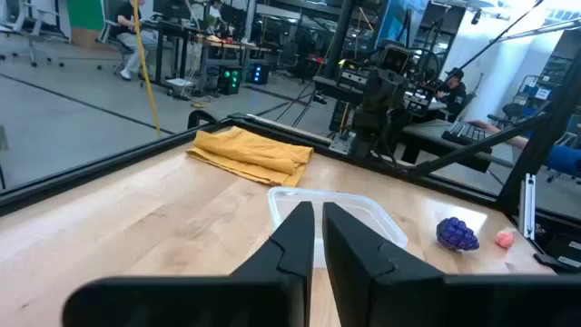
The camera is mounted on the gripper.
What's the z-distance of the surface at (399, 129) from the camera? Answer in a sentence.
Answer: Looking through the camera, the surface at (399, 129) is about 1.060 m away.
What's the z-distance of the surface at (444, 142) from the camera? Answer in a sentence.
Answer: Looking through the camera, the surface at (444, 142) is about 1.003 m away.
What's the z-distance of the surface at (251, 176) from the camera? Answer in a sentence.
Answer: Looking through the camera, the surface at (251, 176) is about 0.555 m away.
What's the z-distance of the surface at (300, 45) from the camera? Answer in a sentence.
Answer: Looking through the camera, the surface at (300, 45) is about 5.478 m away.
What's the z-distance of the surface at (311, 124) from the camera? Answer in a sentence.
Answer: Looking through the camera, the surface at (311, 124) is about 3.782 m away.
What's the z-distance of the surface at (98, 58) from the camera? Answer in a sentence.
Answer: Looking through the camera, the surface at (98, 58) is about 5.325 m away.
